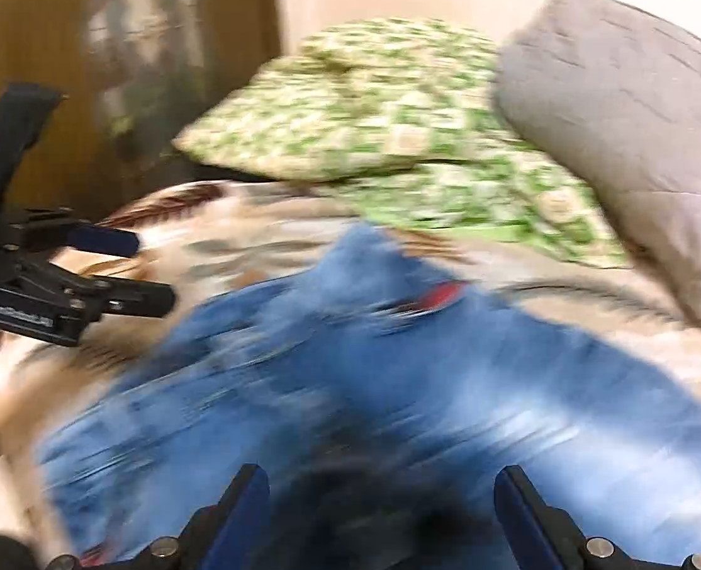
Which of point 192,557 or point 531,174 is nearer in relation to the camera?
point 192,557

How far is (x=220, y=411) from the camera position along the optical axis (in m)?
0.220

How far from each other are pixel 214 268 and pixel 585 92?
0.486 meters

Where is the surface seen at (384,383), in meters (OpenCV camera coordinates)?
(0.021, 0.060, 0.231)

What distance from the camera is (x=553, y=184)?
1.332 ft

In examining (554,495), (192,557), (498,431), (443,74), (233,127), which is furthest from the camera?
(233,127)

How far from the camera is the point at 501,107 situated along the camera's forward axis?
474mm

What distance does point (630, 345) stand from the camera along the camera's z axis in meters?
0.279

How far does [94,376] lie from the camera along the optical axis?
0.280 meters

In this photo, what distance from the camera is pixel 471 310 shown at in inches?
10.76

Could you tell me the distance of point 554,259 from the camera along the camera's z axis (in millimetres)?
388

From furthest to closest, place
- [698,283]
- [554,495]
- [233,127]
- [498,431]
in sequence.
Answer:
[233,127] → [698,283] → [498,431] → [554,495]

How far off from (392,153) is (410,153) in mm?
21

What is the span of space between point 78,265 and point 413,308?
442mm

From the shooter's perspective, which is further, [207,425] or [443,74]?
[443,74]

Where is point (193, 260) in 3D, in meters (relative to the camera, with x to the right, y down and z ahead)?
(-0.179, -0.034, 0.419)

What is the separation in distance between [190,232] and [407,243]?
277mm

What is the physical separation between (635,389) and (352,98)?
50.4cm

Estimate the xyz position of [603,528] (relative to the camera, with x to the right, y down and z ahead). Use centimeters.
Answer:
(14.4, 13.0, 15.2)

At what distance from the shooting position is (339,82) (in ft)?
1.902

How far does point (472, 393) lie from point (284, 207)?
1.128 ft

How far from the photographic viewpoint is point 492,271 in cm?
37.1
